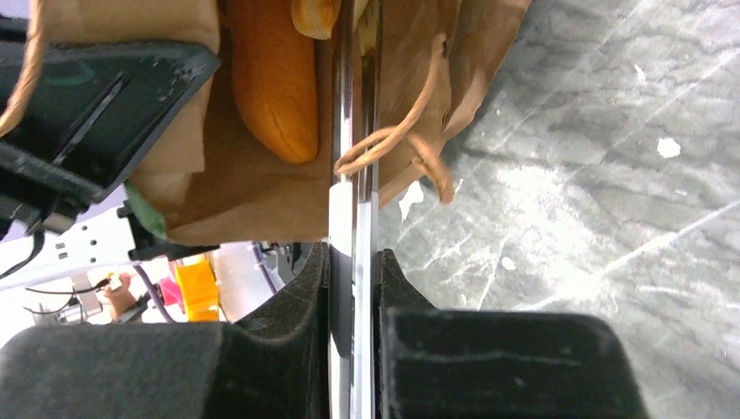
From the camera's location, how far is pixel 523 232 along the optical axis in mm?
197

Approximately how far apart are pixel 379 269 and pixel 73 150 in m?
0.146

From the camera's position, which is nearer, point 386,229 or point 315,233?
point 315,233

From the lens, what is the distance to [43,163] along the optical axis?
151 mm

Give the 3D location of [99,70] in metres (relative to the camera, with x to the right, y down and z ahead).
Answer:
(-0.114, -0.056, 0.154)

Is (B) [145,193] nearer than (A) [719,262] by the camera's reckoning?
No

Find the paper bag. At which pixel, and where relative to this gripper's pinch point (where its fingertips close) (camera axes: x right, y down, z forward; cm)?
(253, 201), offset (-6.9, -2.3, 8.1)

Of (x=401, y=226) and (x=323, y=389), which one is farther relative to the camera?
(x=401, y=226)

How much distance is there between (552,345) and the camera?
32 mm

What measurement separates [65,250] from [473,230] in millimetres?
402

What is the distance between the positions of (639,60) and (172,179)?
0.219m

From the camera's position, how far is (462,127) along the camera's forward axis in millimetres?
205

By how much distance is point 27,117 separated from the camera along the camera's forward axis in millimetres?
151

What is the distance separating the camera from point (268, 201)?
0.762ft

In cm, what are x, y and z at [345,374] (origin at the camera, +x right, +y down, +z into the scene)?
(-1.0, 5.2, 11.7)

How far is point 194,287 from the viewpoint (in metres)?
0.910

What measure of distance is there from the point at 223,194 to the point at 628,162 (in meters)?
0.211

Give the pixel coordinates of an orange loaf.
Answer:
(275, 78)

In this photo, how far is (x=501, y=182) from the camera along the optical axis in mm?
201
